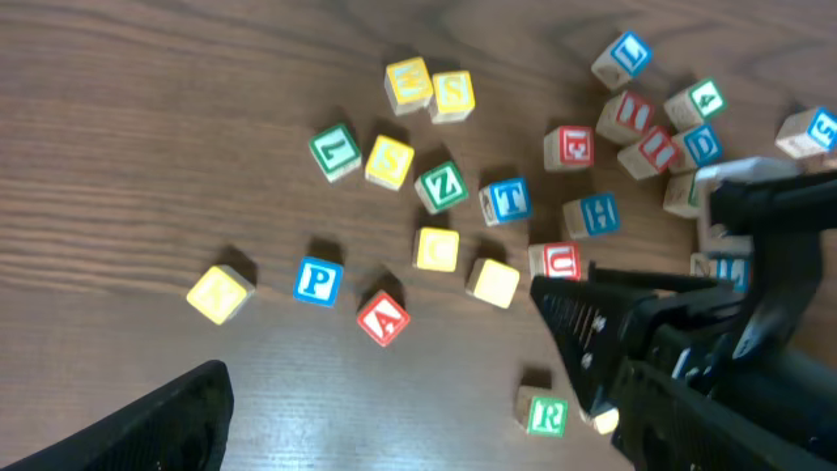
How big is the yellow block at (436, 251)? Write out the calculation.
Physical size: about 3.2 cm
Edge pixels: (434, 270), (439, 229)
Apparent size = sqrt((439 - 434)^2 + (270 - 229)^2) = 41 px
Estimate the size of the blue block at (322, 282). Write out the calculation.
Physical size: about 3.1 cm
Edge pixels: (297, 276), (339, 287)
Apparent size = sqrt((339 - 297)^2 + (287 - 276)^2) = 43 px
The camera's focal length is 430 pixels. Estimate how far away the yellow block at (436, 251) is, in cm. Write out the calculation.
Depth = focal length * physical size / apparent size = 430 * 3.2 / 41 = 33.6 cm
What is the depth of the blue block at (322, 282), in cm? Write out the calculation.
Depth = focal length * physical size / apparent size = 430 * 3.1 / 43 = 31.0 cm
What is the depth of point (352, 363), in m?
0.342
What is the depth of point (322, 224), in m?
0.344
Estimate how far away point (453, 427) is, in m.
0.351
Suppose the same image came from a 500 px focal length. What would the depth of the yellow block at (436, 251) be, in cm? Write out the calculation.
Depth = focal length * physical size / apparent size = 500 * 3.2 / 41 = 39.0 cm
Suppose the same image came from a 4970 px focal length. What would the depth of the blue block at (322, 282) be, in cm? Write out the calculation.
Depth = focal length * physical size / apparent size = 4970 * 3.1 / 43 = 358.3 cm
